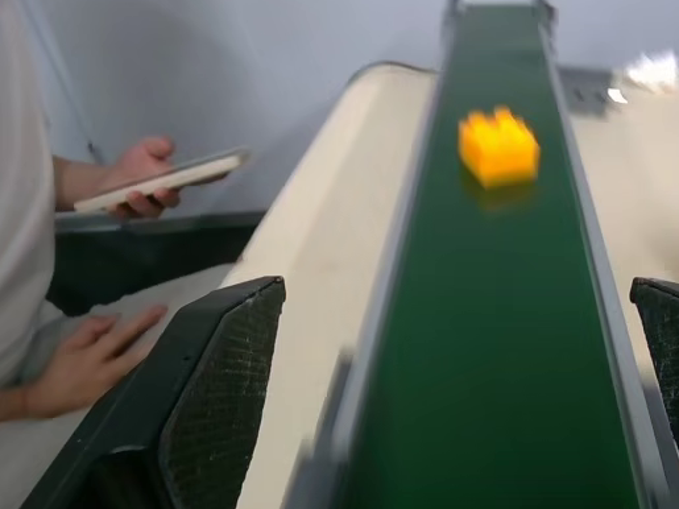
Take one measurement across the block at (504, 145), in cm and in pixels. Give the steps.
Real size ~ 3.9 cm
Edge pixels: (459, 154), (535, 139)
Size in the image = sqrt((535 - 459)**2 + (154 - 139)**2) = 77 px
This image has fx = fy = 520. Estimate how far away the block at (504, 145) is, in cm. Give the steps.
Distance = focal length * real size / size in the image = 520 * 3.9 / 77 = 26.3 cm
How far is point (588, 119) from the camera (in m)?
0.49
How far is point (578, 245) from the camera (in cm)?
20.8
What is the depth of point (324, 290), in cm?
30.8
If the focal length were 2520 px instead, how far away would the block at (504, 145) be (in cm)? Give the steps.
Distance = focal length * real size / size in the image = 2520 * 3.9 / 77 = 127.6 cm
